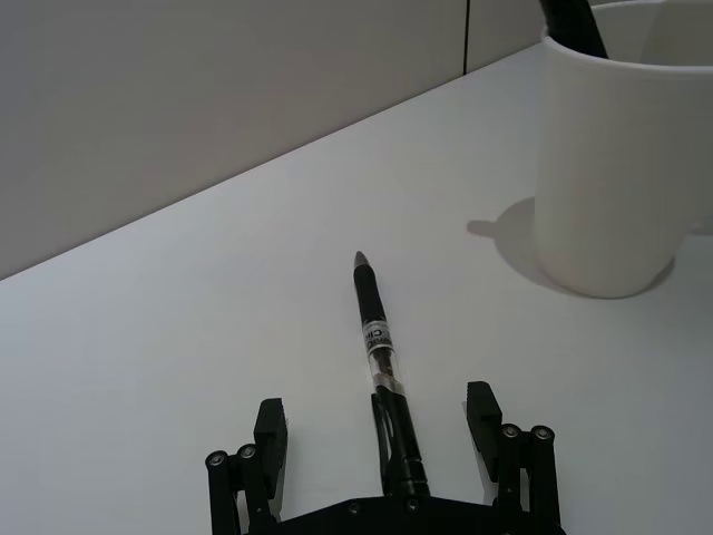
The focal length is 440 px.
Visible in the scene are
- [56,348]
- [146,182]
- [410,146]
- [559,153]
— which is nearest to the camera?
[559,153]

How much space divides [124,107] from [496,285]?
251mm

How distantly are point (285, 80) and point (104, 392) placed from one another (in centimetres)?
24.7

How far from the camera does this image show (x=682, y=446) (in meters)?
0.171

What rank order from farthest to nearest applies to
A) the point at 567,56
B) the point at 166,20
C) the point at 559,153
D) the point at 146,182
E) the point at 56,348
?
the point at 146,182
the point at 166,20
the point at 56,348
the point at 559,153
the point at 567,56

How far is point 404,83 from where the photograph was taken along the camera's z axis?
16.31 inches

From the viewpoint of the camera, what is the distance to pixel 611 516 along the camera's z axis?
0.509 ft

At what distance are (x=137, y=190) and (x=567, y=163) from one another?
10.56 inches

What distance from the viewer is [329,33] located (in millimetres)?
340

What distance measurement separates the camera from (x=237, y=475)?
0.151 m

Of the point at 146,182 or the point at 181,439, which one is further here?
the point at 146,182

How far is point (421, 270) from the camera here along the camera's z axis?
25.7 centimetres

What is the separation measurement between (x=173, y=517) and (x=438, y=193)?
0.244m

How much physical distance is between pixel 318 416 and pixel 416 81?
33.9cm

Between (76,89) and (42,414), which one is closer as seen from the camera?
(42,414)

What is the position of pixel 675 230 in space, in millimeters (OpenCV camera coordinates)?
(137, -13, 188)

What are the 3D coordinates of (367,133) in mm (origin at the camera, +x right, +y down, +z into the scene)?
(8, -112, 386)

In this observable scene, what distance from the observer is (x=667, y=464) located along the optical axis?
0.166 metres

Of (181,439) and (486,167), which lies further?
(486,167)

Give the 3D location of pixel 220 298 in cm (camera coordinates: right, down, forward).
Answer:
(-8.0, 2.1, 25.4)

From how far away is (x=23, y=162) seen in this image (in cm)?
25.3

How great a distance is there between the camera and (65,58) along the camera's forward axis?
243 mm

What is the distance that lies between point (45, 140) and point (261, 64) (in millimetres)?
148
